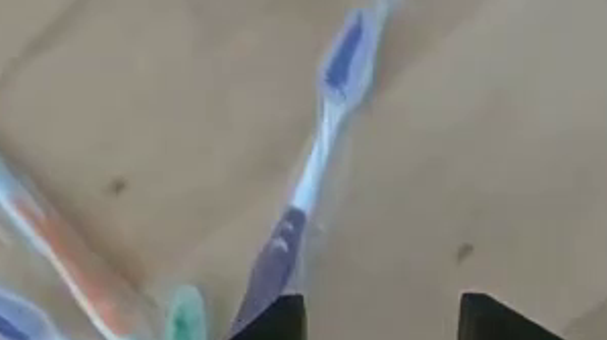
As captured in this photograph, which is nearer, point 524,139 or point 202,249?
point 524,139

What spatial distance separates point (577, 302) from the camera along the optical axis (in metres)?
0.193

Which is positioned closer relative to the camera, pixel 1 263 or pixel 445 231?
pixel 445 231

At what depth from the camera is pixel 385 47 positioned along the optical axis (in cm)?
20.5

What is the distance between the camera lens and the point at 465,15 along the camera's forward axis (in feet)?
0.656

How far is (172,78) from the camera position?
0.718 feet

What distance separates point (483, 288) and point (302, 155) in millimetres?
69

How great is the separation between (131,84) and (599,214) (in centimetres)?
15.3

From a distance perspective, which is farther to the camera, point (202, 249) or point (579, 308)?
point (202, 249)

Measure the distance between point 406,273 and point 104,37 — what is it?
0.126 metres

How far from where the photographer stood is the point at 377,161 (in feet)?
0.673

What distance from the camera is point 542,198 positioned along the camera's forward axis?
19.5cm

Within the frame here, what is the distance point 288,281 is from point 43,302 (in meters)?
0.088

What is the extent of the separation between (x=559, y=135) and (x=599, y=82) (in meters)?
0.019

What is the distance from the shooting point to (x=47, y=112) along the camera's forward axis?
8.98 inches

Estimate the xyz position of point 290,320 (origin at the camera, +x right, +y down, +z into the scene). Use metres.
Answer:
(-0.002, 0.021, 0.093)

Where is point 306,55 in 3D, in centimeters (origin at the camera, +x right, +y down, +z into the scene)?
(0.1, -3.6, 21.0)

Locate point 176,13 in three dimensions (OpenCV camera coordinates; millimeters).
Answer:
(-41, -51, 219)

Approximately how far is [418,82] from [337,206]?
0.150 ft

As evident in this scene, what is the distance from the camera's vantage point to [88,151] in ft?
0.738

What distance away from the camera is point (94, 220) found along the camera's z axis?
224 mm
